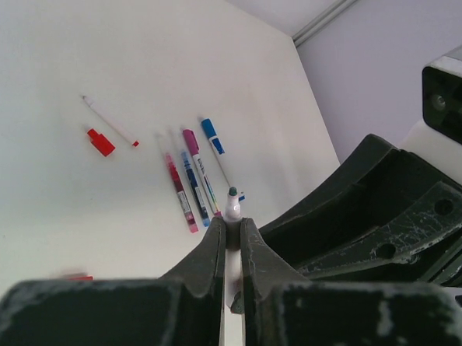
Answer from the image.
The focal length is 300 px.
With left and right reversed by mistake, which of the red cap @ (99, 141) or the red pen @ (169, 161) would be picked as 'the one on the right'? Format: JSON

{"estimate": "the red cap"}

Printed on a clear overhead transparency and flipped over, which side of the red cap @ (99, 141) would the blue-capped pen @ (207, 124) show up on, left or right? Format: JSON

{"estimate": "left"}

